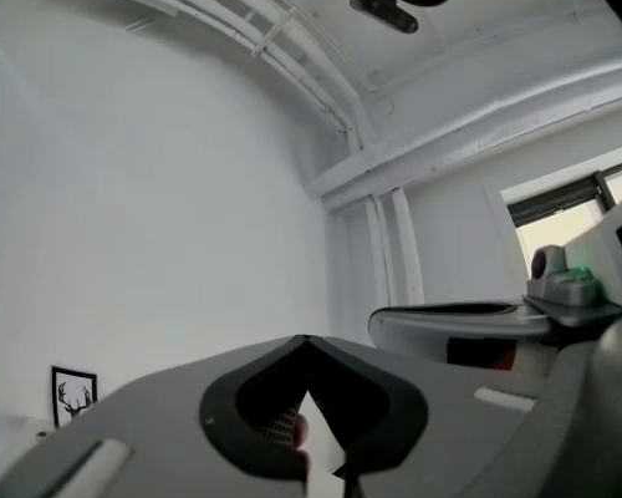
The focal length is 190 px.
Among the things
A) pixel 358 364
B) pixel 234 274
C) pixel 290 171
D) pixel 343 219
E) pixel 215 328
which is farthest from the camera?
pixel 343 219

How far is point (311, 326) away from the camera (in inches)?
41.54

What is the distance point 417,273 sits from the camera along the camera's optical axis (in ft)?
3.298

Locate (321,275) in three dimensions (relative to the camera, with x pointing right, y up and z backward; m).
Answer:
(0.070, -0.177, -1.228)

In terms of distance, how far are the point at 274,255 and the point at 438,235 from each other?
104.9 cm

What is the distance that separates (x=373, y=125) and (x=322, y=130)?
1.944 ft

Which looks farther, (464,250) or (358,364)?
(464,250)

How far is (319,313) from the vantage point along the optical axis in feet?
3.691

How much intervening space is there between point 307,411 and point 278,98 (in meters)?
2.319

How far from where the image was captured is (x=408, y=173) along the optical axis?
1.061 metres

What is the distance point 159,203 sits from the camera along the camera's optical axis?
0.607 m

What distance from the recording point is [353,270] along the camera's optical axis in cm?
148.8

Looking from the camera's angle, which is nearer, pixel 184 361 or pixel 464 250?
pixel 184 361

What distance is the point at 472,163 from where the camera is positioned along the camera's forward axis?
101.6 cm

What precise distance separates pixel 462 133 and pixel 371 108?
1.054 meters

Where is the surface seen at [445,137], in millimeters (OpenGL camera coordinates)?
(796, 647, -868)

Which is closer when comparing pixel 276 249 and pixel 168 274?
pixel 168 274

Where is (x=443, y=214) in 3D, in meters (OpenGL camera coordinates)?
(0.895, 0.227, -1.111)

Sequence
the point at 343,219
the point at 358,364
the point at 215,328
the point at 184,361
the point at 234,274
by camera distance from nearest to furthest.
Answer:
1. the point at 358,364
2. the point at 184,361
3. the point at 215,328
4. the point at 234,274
5. the point at 343,219

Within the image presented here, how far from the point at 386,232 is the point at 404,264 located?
0.820 feet

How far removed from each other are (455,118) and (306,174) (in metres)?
1.032

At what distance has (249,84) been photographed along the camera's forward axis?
115.2cm

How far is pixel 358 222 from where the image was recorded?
1.571m
